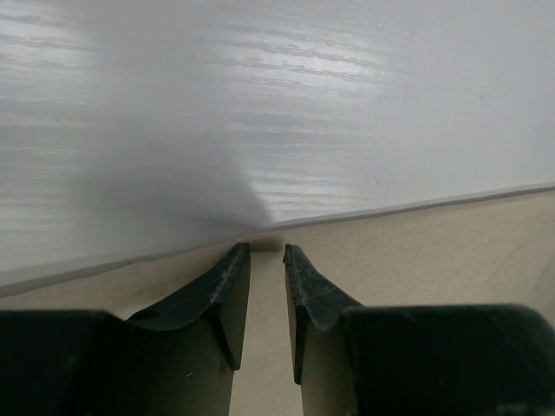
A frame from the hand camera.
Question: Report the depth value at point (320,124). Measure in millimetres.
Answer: approximately 144 millimetres

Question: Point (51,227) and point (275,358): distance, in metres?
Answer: approximately 0.133 metres

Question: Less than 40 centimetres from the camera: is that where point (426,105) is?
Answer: yes

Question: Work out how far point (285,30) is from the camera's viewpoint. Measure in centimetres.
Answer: approximately 12.3 centimetres

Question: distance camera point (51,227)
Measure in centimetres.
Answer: approximately 12.2 centimetres

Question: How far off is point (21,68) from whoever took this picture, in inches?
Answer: approximately 4.0 inches

